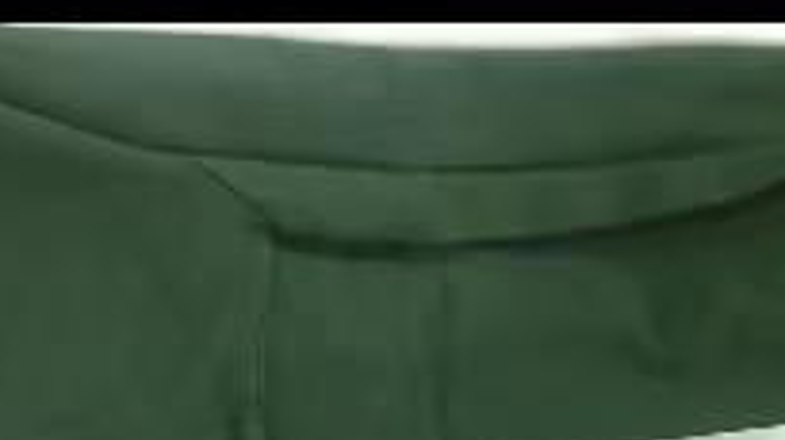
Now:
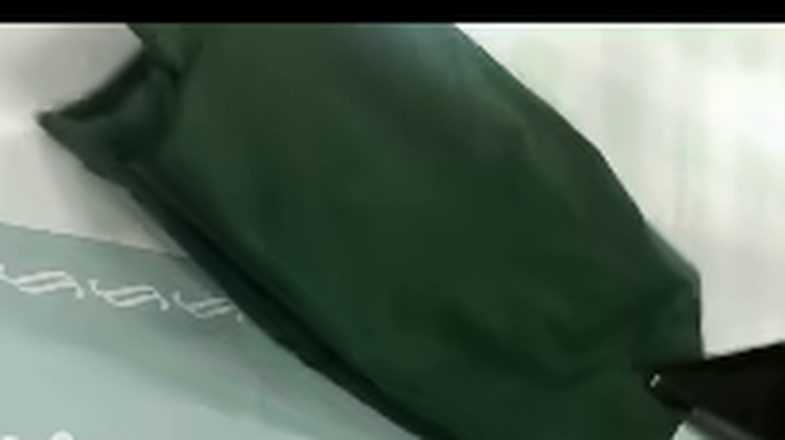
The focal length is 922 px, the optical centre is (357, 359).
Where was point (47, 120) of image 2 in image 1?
out of view
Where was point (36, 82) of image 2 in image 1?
out of view
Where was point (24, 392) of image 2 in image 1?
out of view
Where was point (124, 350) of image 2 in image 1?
out of view
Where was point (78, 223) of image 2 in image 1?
out of view
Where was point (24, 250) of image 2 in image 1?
out of view
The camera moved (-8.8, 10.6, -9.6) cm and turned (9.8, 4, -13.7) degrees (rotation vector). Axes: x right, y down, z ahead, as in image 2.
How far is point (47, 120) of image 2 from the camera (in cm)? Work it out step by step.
In image 1: out of view, so can't triangulate
Estimated depth ≈ 33.2 cm
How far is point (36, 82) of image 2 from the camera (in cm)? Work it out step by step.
In image 1: out of view, so can't triangulate
Estimated depth ≈ 33.0 cm
